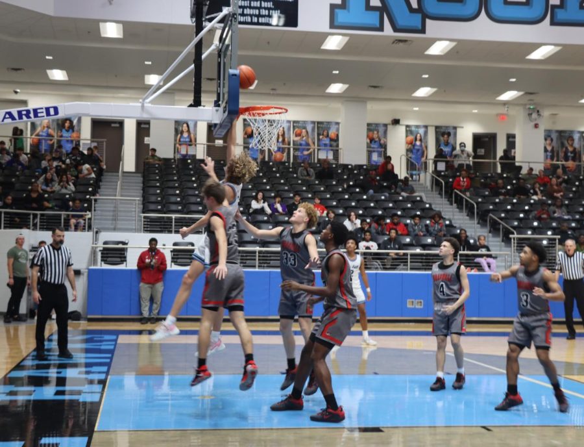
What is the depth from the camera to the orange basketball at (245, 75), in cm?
828.1
